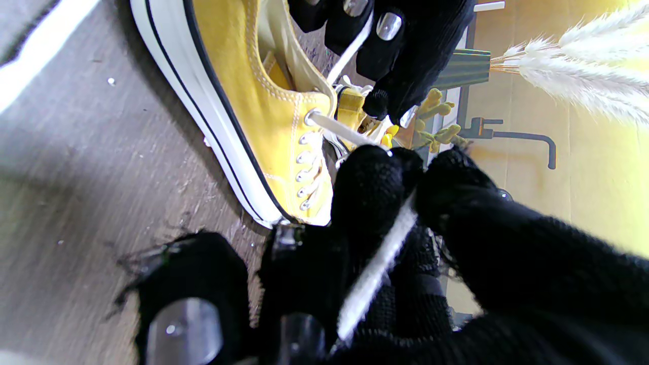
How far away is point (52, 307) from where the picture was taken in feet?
0.347

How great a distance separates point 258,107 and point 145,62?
0.184ft

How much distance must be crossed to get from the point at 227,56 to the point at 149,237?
0.335 feet

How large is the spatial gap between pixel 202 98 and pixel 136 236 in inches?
3.02

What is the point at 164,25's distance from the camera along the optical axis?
0.116 m

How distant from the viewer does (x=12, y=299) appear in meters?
0.093

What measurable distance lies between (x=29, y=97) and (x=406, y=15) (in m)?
0.174

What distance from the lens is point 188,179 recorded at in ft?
0.548

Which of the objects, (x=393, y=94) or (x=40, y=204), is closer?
(x=40, y=204)

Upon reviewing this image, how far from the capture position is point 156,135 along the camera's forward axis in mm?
141

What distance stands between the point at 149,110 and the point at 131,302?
97 mm

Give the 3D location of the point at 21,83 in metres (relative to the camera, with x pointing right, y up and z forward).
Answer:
(-0.097, 0.034, 0.088)

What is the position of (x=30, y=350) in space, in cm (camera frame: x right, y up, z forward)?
(-10.8, -6.0, 9.9)

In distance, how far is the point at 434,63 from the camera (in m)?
0.154

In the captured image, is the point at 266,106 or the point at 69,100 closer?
the point at 69,100

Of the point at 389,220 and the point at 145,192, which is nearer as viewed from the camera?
the point at 389,220

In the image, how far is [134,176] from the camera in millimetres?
133

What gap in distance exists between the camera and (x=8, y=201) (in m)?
0.088

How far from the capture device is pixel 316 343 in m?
0.057

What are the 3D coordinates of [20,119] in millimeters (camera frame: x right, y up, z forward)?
(-99, 22, 89)

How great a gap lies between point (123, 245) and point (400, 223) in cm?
12.9
